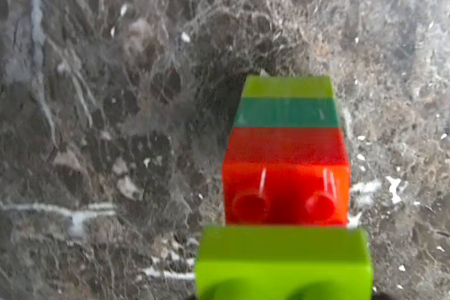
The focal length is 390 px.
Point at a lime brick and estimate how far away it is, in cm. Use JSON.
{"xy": [281, 281], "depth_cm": 7.3}
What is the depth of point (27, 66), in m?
0.191
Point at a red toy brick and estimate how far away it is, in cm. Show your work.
Position in the image: (285, 168)
Edges: (222, 175), (349, 177)
Span in pixels = sqrt((349 - 222)**2 + (177 - 175)**2) = 127 px
True span ~ 3.4 cm
Depth = focal length * true span / span in pixels = 390 * 3.4 / 127 = 10.4 cm
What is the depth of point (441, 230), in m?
0.229
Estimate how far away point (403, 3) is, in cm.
17.0
